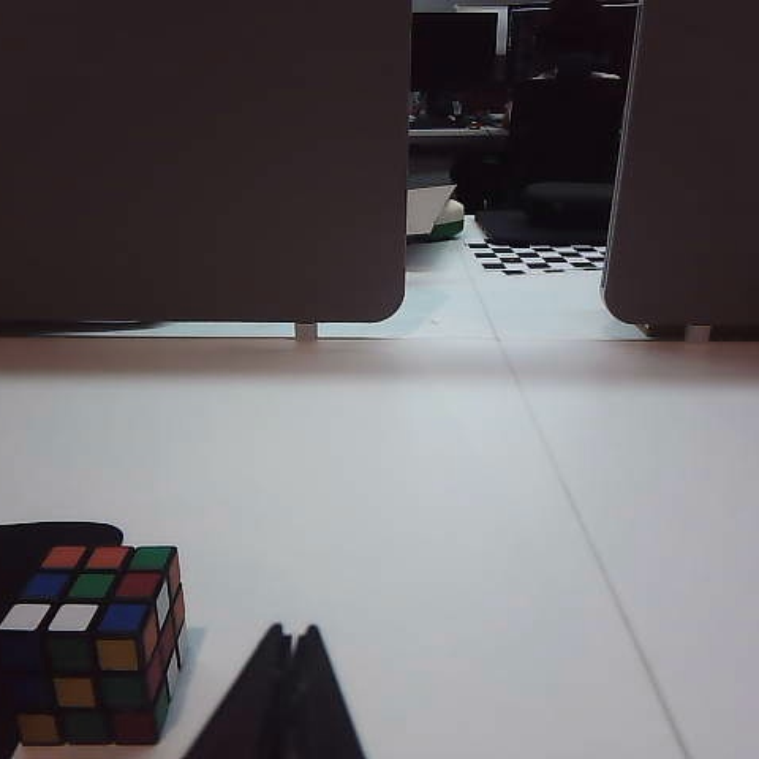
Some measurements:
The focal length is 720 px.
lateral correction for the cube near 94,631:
left
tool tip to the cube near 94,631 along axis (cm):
12.0
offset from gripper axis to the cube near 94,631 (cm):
left by 9.7 / down by 14.5
